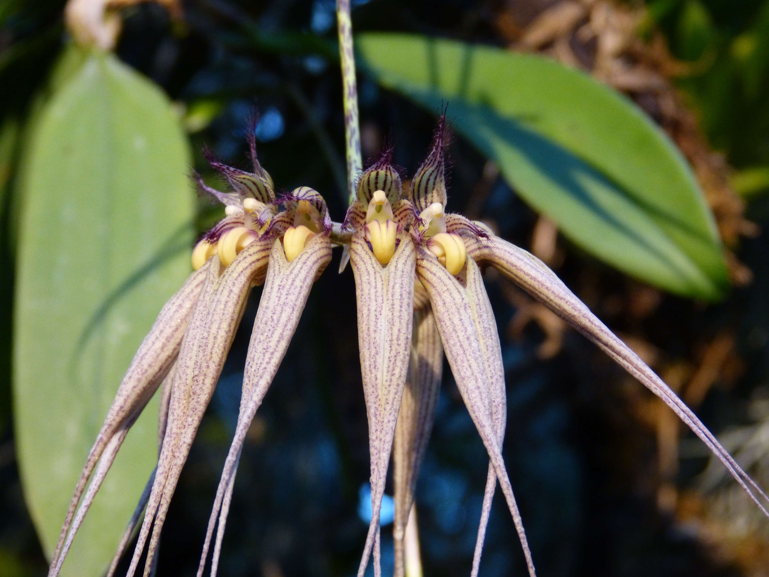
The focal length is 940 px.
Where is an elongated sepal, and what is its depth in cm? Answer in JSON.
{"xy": [431, 174], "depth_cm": 16.5}
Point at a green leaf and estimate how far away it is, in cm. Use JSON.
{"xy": [568, 154], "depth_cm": 27.5}
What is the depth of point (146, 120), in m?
0.27
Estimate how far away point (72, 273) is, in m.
0.24
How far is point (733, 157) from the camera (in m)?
0.35
